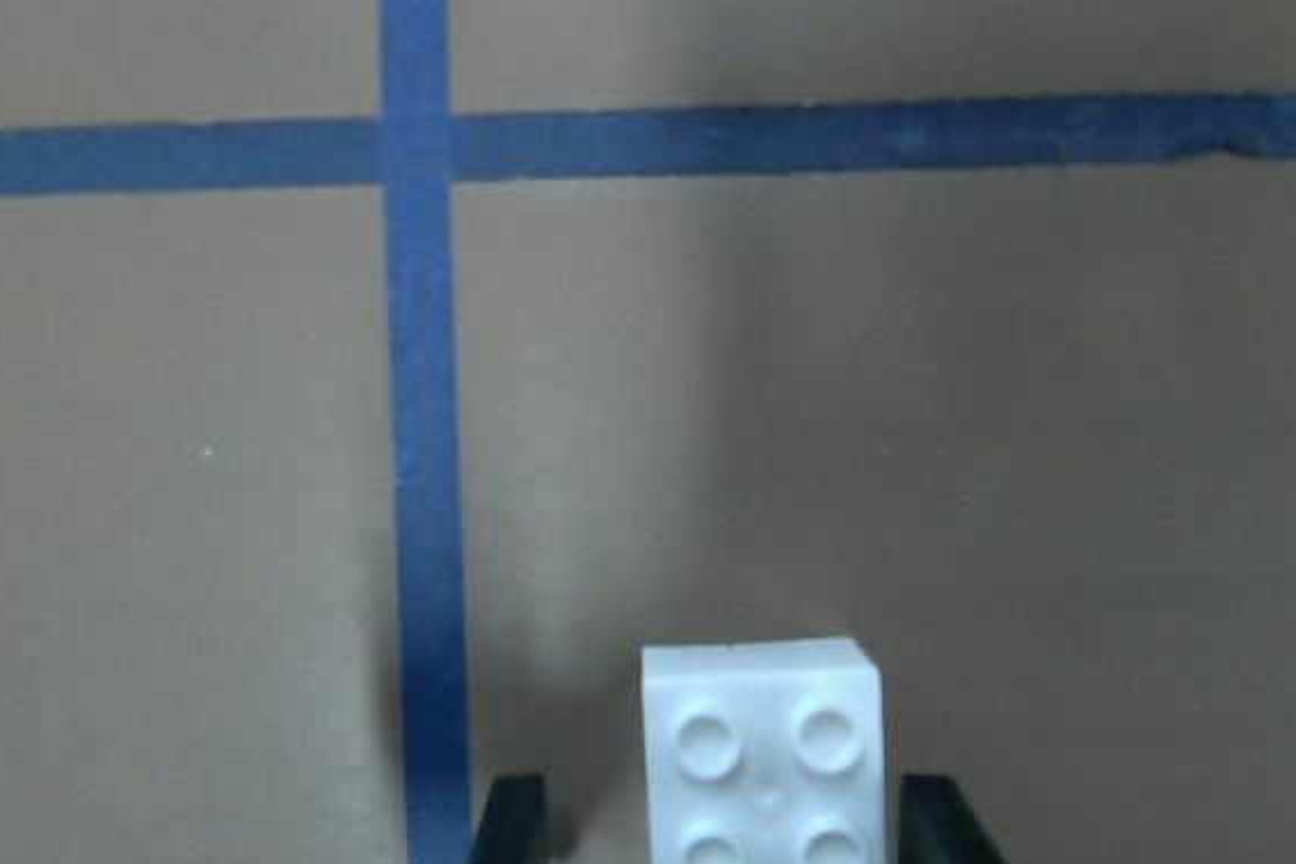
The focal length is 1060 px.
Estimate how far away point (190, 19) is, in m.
0.163
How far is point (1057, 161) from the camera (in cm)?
16.2
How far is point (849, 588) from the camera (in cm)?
16.5
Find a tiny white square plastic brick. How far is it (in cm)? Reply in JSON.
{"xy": [764, 732], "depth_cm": 14.7}
